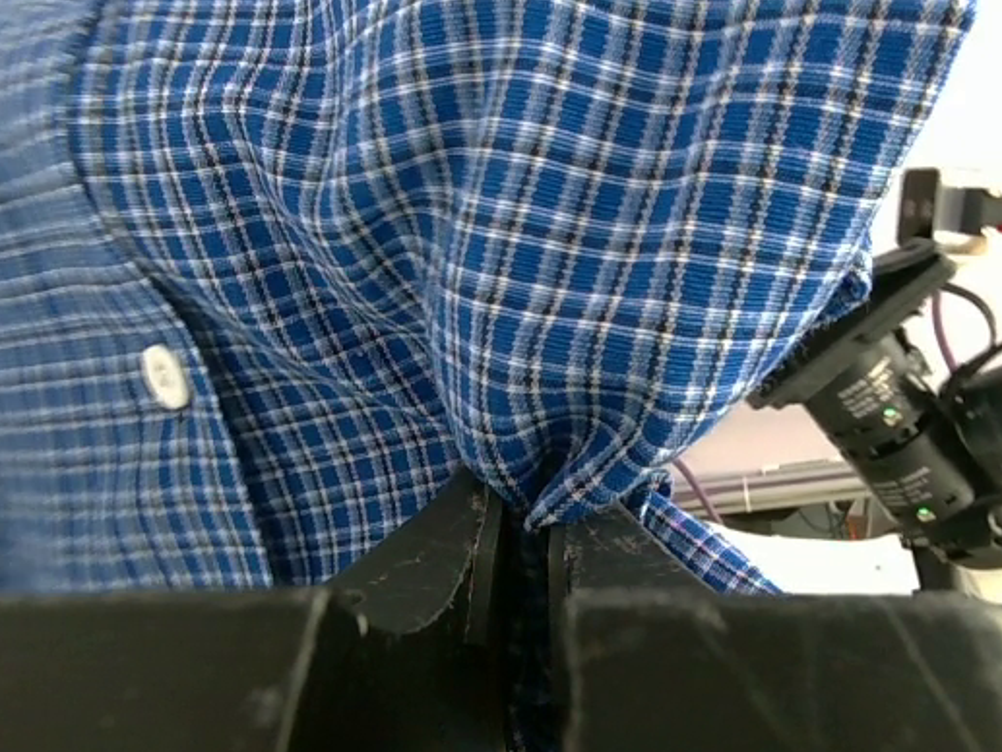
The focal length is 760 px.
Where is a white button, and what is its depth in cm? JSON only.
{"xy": [163, 371], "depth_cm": 13.4}
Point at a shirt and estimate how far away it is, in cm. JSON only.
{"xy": [340, 206], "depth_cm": 10.7}
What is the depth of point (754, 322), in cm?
9.3
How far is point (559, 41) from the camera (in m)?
0.091
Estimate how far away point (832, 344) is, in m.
0.329
